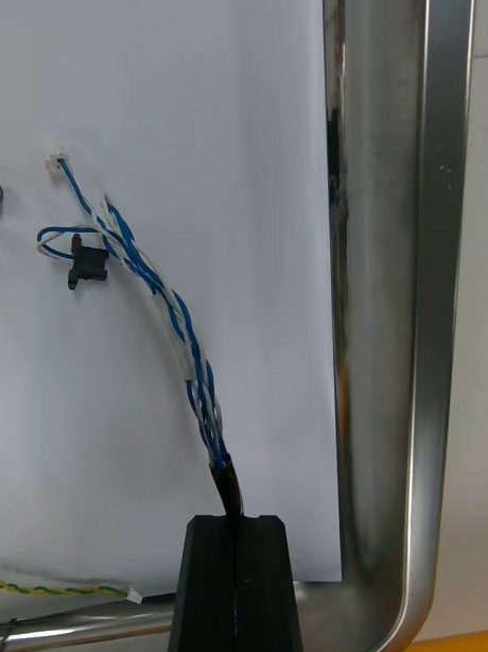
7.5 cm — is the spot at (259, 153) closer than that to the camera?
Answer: No
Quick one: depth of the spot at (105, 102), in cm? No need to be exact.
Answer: The camera is 11 cm from the spot at (105, 102).
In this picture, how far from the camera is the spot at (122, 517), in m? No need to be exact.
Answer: The depth is 0.15 m.
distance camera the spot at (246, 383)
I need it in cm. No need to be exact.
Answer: It's about 14 cm away.
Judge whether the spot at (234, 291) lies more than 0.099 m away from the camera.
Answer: Yes
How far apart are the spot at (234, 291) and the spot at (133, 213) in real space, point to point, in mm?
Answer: I'd say 37 mm.
